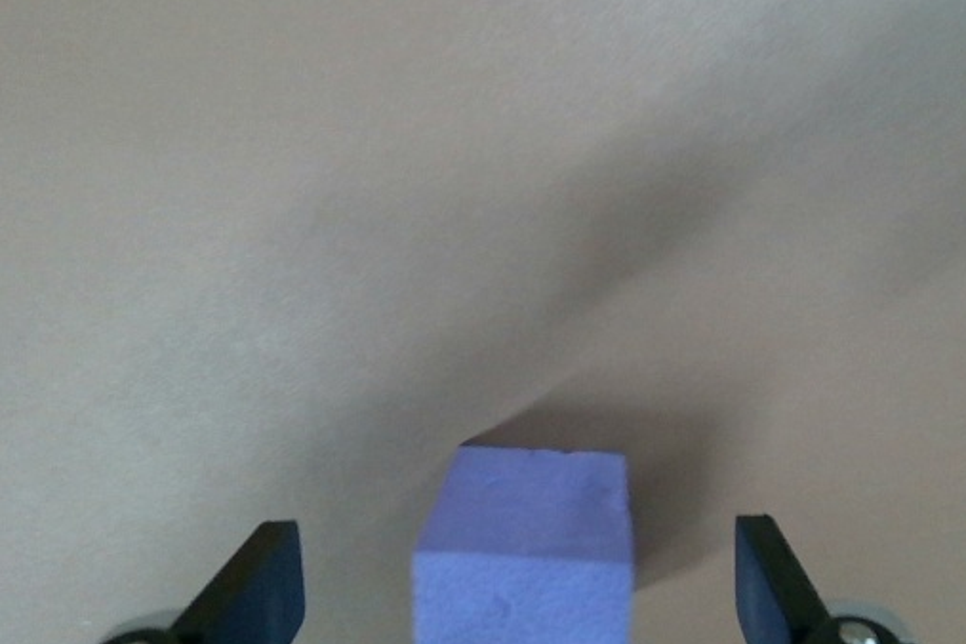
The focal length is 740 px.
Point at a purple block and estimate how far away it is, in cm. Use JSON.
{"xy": [523, 572], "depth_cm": 19.7}
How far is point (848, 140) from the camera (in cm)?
22.5
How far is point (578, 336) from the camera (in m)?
0.242
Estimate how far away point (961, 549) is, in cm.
25.2
